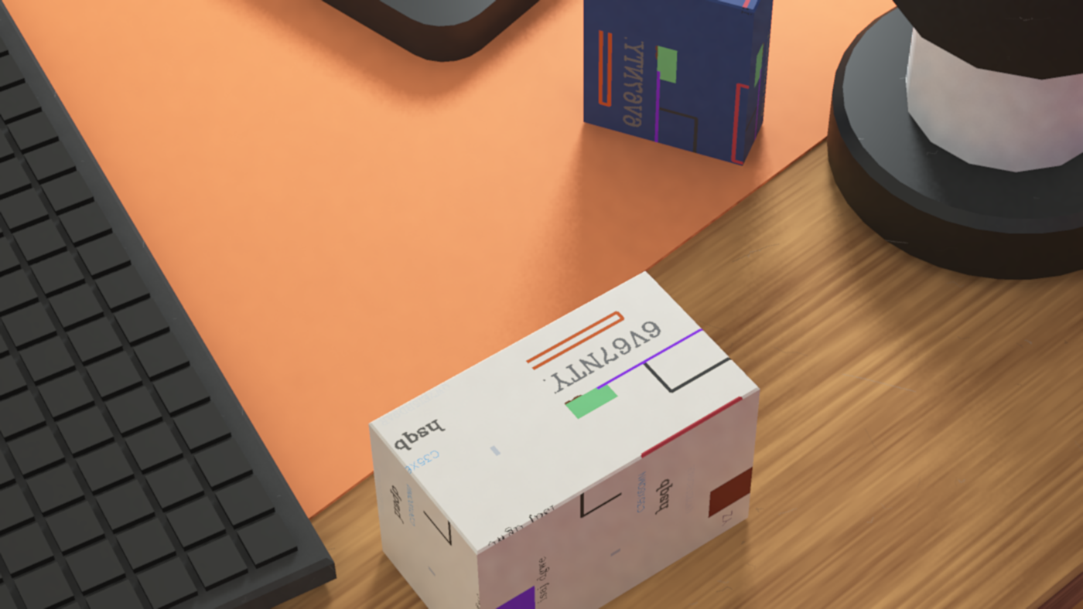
[request] Compare the depth of the point at x=577, y=303 and the point at x=623, y=426; which is closer to the camera?
[reply] the point at x=623, y=426
[request] How far into the scene is the box at x=568, y=460, counting from the camera?
[reply] about 79 centimetres
[request] The point at x=397, y=43 — depth?
[reply] about 102 centimetres
[request] How far is the point at x=471, y=156 from me, looking through this camera?
[reply] about 98 centimetres
[request] In this picture, how far from the camera is the point at x=1024, y=120?
[reply] about 90 centimetres
[request] Determine whether the point at x=652, y=38 is positioned at a distance of less than 40 centimetres from the camera. Write 1 for yes and 0 for no.
[reply] 0
[request] I'm checking: the point at x=397, y=5 further than 60 centimetres from the camera? Write 1 for yes and 0 for no.
[reply] 1
